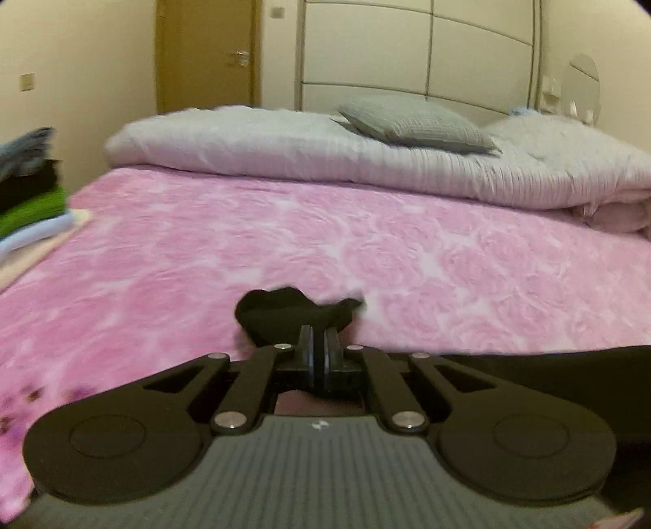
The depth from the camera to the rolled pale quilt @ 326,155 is 0.658 m.
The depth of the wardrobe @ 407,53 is 1.530 m.
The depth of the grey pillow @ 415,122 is 0.681 m.
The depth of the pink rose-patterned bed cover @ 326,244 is 0.465 m.
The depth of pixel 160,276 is 0.370 m.
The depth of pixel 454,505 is 0.036 m.
